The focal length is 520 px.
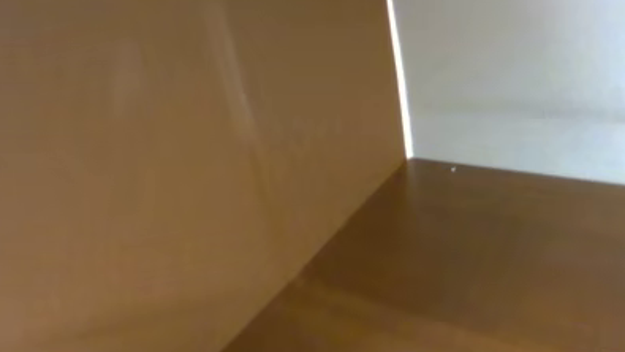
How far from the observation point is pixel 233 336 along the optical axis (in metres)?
0.715

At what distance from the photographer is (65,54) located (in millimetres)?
485

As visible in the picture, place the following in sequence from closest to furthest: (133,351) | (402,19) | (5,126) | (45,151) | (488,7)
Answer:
(5,126)
(45,151)
(133,351)
(488,7)
(402,19)

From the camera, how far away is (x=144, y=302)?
0.588m

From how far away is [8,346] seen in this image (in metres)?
0.474

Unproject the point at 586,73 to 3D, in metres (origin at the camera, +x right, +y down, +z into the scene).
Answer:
(0.445, -0.166, 0.816)

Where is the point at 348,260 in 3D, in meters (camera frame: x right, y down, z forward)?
(0.059, 0.136, 0.820)

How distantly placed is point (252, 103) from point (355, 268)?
30.1cm

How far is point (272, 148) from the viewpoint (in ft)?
2.415

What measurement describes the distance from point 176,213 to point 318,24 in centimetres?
36.7

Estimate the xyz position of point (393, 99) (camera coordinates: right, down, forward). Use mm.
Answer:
(160, -150, 1016)

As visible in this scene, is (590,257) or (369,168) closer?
(590,257)

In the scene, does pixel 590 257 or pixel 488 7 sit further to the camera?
pixel 488 7

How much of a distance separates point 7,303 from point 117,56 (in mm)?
253

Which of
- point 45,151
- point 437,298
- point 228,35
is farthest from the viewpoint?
point 437,298

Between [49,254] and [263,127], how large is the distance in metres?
0.318

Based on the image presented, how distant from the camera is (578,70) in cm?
82.2

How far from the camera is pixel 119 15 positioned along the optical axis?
0.525m

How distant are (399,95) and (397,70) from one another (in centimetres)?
5.1

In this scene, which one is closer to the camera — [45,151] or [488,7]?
[45,151]

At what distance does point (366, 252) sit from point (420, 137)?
340mm

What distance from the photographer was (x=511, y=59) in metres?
0.876

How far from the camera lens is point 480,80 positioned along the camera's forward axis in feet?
3.050
